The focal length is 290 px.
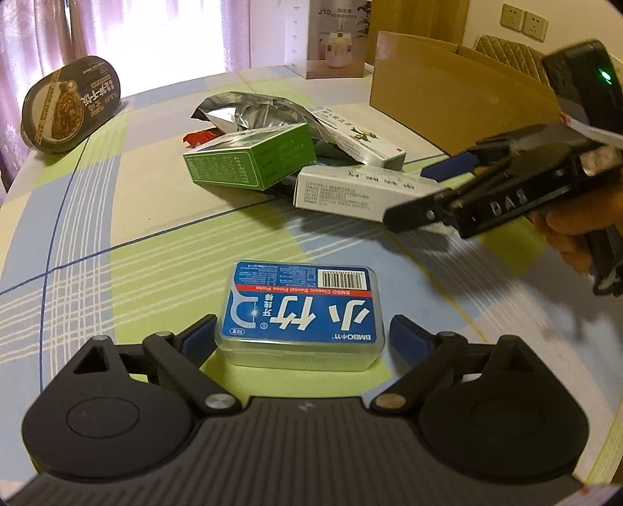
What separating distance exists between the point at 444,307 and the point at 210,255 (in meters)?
0.171

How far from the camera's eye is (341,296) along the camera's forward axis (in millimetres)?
141

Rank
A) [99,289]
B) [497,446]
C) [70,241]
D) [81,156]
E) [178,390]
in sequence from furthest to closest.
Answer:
1. [81,156]
2. [70,241]
3. [99,289]
4. [178,390]
5. [497,446]

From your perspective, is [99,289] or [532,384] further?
[99,289]

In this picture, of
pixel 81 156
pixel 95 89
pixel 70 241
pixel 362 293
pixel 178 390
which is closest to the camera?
pixel 178 390

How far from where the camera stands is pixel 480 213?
123mm

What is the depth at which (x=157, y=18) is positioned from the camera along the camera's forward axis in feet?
2.777

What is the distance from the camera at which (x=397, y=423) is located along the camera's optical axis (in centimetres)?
5.2

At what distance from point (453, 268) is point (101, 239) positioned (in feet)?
0.963

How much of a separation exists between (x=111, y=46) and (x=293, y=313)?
4.617 ft

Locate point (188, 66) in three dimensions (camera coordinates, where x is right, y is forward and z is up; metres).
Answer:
(-0.550, 1.084, 0.851)

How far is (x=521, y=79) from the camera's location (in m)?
0.324

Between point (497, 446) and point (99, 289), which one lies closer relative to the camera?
point (497, 446)

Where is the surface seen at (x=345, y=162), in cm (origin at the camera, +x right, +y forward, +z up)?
(3.1, 22.5, 6.9)

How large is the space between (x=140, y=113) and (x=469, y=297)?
51.1cm

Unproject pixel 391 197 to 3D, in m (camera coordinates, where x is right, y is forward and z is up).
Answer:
(0.059, 0.193, 0.035)

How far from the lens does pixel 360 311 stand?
0.136 m

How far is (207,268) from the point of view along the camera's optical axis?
19.7cm

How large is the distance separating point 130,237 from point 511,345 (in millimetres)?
259

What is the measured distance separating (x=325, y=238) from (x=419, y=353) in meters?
0.130

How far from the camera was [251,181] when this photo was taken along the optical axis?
0.193 m

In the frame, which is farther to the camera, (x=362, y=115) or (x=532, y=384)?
(x=362, y=115)

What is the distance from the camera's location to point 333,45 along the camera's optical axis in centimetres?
46.1
